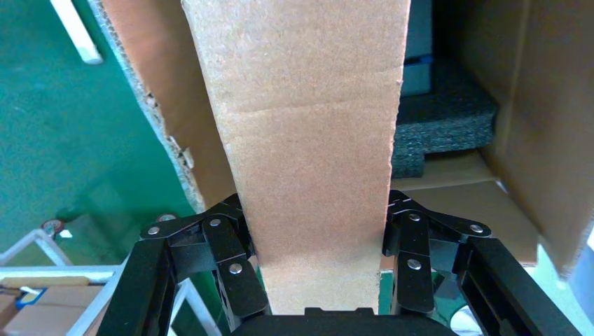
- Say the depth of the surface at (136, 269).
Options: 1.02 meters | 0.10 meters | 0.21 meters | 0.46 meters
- 0.10 meters
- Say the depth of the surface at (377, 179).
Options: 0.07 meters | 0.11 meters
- 0.11 meters
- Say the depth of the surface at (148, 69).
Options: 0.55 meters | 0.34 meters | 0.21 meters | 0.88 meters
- 0.21 meters
